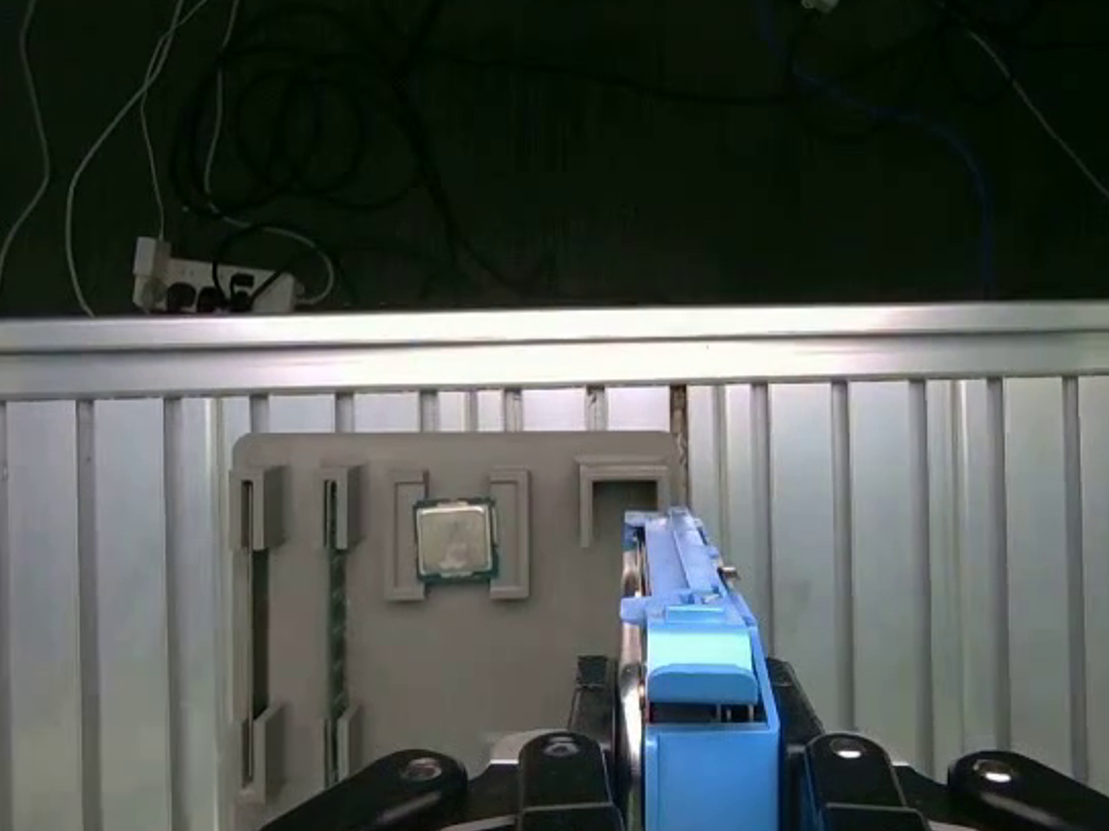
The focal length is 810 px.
- For a two-finger grasp, how wide is the square processor chip?
- 3.6 cm
- Which has the larger distance to the camera, the grey fixture plate or the white power strip?
- The white power strip
- Now find how far the slatted aluminium table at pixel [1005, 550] is from the square processor chip at pixel [456, 542].
- 27.0 cm
